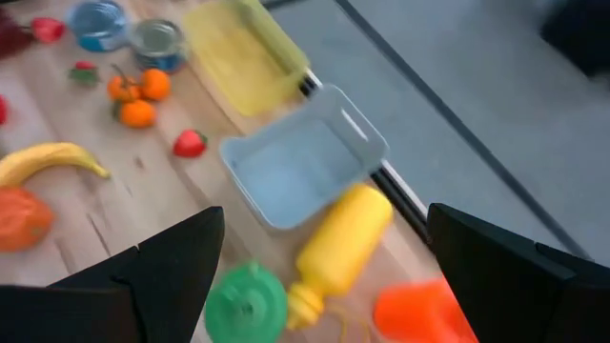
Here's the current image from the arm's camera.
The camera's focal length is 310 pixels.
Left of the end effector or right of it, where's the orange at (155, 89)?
My answer: left.

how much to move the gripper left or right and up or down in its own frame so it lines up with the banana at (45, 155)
Move the gripper 336 mm left and 63 mm down.

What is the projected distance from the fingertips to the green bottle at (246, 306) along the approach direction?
69 mm more.

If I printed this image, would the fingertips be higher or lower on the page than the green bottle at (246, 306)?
In the image, the fingertips appear higher than the green bottle at (246, 306).

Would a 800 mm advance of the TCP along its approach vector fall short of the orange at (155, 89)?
No

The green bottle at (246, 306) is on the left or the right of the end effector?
left

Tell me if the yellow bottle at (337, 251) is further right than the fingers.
Yes

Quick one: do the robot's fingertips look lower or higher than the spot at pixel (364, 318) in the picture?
In the picture, the robot's fingertips appear higher than the spot at pixel (364, 318).

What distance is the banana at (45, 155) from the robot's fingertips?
436 mm, roughly.

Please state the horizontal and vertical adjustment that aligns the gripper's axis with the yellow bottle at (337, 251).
Move 28 mm right and 160 mm down.

